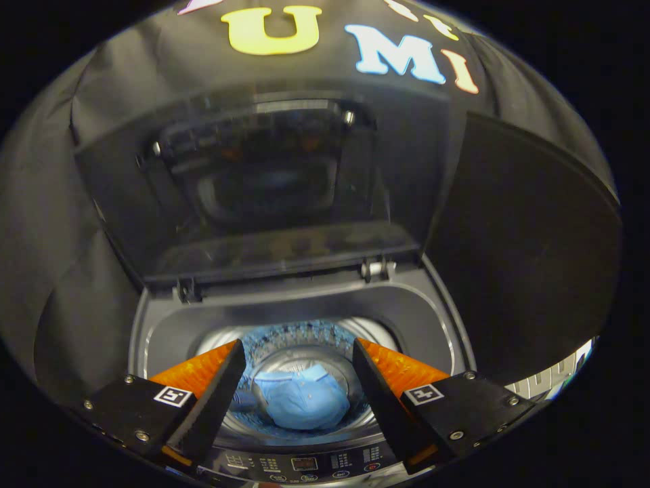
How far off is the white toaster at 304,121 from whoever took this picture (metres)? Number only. Can't see any white toaster
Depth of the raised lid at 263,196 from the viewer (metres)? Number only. 0.192
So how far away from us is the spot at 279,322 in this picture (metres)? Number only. 0.238
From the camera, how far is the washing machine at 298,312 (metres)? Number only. 0.228
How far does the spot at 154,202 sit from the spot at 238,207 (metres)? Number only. 0.094
